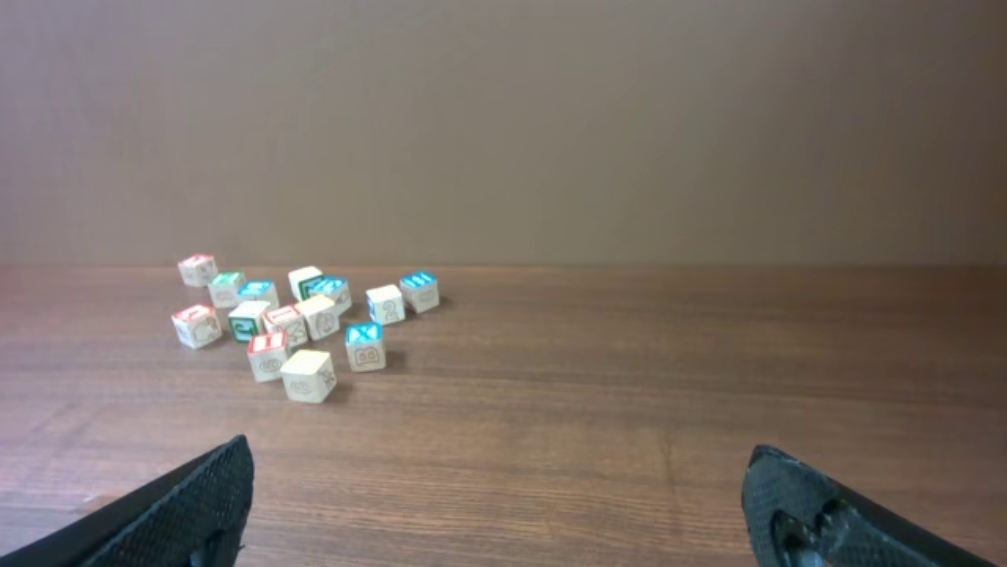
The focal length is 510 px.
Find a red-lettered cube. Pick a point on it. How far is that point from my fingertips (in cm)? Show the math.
Where the fingertips would meet: at (497, 469), depth ≈ 9.5 cm
Red-lettered cube: at (268, 347), depth ≈ 43.6 cm
Ahead = object depth − fingertip depth = 43.6 − 9.5 = 34.1 cm
Right of the fingertips ≈ -19.7 cm
Down from the fingertips ≈ 2.1 cm
Distance = √(ahead² + right² + down²) = √(34.1² + (-19.7)² + 2.1²) = 39.4 cm
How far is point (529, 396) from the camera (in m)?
0.40
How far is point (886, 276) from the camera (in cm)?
55.1
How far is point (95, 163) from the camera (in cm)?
64.0
